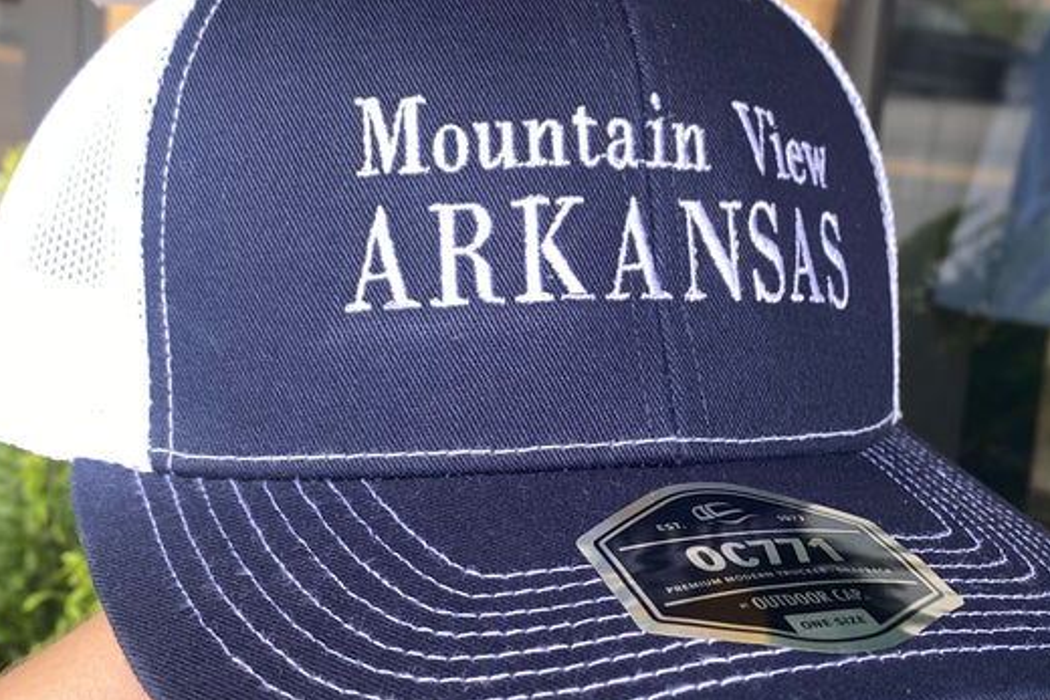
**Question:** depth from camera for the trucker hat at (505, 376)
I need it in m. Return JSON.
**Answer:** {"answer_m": 0.337}

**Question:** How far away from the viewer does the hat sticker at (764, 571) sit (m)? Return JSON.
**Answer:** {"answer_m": 0.318}

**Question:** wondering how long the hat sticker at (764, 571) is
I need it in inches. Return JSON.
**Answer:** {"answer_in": 2.6}

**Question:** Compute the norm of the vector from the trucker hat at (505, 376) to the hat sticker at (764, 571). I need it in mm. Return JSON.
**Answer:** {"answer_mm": 59}

